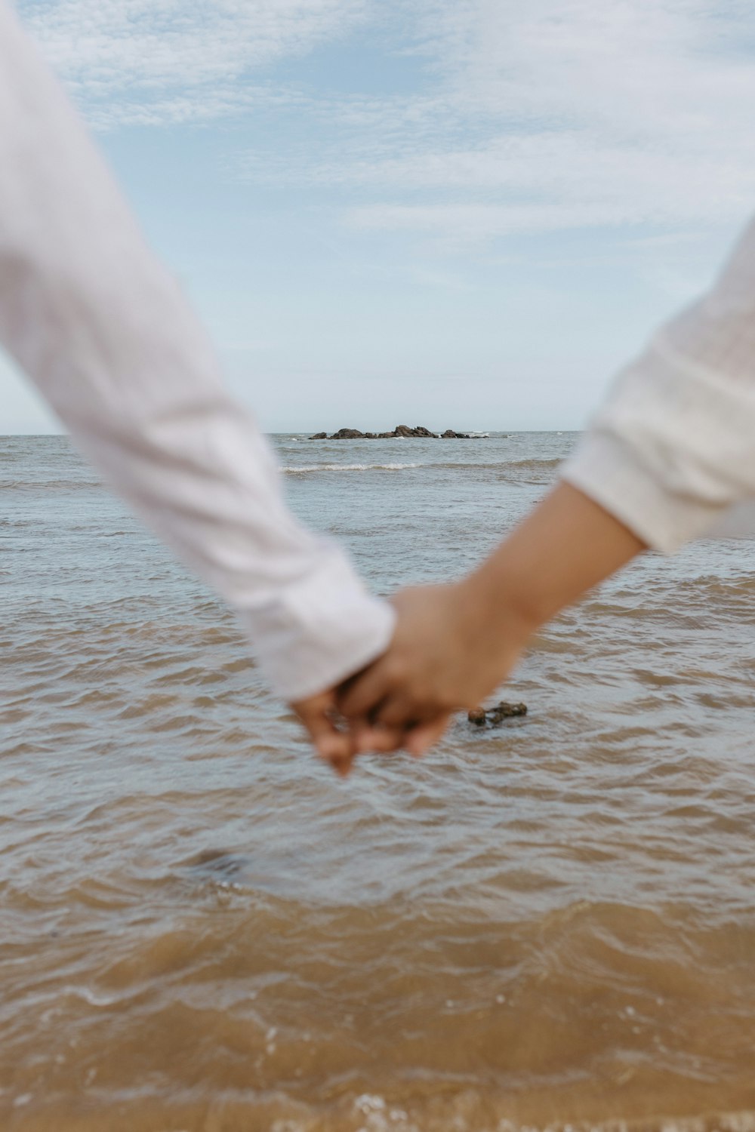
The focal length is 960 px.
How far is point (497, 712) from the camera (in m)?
3.432
